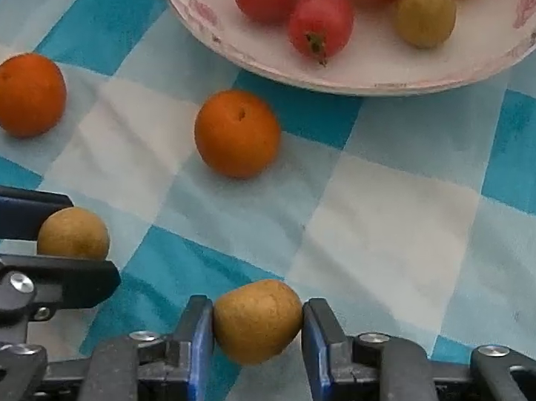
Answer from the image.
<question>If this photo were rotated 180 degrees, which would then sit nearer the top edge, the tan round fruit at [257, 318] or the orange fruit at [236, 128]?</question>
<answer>the tan round fruit</answer>
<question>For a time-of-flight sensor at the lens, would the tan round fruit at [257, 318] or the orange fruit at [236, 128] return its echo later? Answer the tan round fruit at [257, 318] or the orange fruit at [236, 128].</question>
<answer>the orange fruit</answer>
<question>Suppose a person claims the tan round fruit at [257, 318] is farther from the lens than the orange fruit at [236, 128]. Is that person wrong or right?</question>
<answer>wrong</answer>
